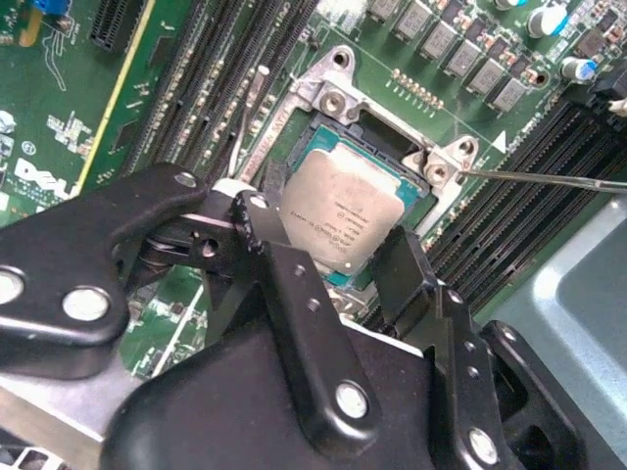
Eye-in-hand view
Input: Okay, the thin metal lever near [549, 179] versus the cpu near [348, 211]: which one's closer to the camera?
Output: thin metal lever
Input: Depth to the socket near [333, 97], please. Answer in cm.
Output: 13.3
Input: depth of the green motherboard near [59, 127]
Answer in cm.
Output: 14.4
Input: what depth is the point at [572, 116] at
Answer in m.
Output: 0.139
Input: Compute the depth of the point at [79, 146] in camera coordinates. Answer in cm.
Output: 14.7
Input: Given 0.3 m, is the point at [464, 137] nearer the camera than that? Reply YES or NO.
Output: YES
